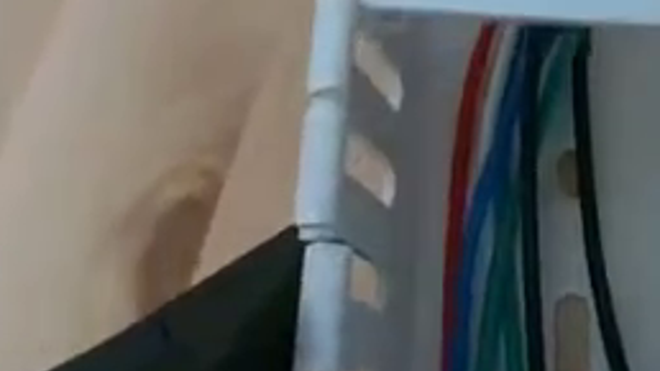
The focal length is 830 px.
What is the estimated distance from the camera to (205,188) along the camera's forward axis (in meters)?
0.14

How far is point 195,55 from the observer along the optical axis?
0.492 feet

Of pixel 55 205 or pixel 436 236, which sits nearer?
pixel 436 236

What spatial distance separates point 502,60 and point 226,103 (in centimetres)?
4.8

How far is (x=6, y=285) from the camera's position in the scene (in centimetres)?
14.9

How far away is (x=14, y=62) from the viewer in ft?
0.53

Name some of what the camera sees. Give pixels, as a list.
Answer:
- cables (510,285)

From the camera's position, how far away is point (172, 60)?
15.1cm

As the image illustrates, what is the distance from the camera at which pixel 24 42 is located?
16.3cm

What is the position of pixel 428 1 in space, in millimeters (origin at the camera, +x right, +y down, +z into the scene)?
(10, -19, 86)

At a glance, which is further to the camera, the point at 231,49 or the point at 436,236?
the point at 231,49

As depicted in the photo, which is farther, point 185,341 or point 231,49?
point 231,49

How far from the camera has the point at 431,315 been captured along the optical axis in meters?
0.12

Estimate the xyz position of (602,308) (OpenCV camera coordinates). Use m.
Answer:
(0.037, 0.017, 0.110)

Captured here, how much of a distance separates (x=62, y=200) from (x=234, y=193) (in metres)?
0.03

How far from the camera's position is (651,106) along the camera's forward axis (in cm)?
11.6

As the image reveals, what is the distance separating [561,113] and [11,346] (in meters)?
0.09

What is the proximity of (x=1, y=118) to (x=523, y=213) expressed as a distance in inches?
3.80
